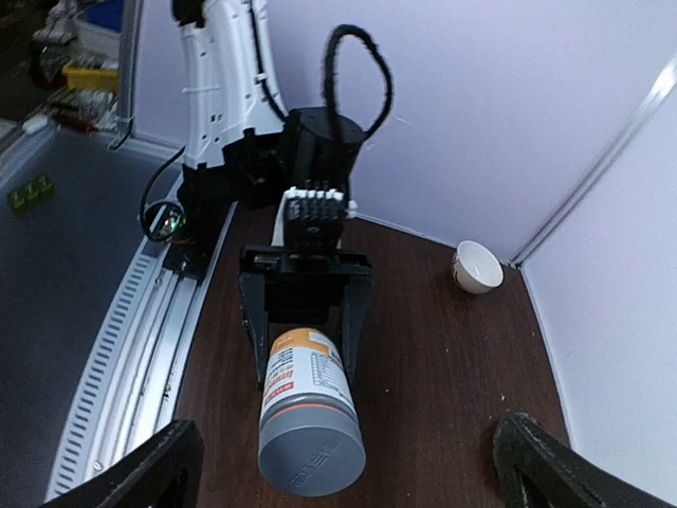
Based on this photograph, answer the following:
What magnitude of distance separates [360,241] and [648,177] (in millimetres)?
644

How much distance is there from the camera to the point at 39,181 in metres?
0.464

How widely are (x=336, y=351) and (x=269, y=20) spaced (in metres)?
0.548

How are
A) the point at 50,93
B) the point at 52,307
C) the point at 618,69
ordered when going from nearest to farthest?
1. the point at 52,307
2. the point at 618,69
3. the point at 50,93

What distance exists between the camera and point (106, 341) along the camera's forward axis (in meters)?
0.391

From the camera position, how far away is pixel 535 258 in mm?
853

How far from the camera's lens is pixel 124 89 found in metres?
0.568

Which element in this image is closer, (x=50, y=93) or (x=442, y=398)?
(x=442, y=398)

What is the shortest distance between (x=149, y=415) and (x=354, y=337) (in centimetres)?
30.4

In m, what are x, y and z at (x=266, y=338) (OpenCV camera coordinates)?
(-0.051, 0.057, 0.228)

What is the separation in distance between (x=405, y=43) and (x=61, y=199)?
2.158 ft

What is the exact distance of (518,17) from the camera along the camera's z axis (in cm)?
48.2

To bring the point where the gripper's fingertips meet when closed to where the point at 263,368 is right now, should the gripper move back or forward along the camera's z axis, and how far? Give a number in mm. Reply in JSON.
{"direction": "forward", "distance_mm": 126}

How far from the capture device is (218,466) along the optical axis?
0.354 metres

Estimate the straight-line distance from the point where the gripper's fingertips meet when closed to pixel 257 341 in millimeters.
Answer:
146

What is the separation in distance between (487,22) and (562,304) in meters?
0.626

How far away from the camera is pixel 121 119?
613 mm

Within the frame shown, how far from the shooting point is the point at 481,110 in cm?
62.7

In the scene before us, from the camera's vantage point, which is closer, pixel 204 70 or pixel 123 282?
pixel 204 70

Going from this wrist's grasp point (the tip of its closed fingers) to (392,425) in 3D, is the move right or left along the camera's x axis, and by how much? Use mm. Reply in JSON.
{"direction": "right", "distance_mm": 69}

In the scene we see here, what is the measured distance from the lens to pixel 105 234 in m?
0.488

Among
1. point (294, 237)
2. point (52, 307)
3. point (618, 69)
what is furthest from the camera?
point (618, 69)

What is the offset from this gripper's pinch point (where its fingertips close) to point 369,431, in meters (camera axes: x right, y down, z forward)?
(0.034, 0.193, 0.361)

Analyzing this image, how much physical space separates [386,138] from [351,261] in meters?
0.474

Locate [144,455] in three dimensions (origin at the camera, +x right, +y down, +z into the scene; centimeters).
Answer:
(-4.8, 4.9, 6.7)

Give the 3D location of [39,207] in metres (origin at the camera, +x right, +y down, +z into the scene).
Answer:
(-0.521, -0.075, 0.458)

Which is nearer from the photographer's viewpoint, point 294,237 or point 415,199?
point 294,237
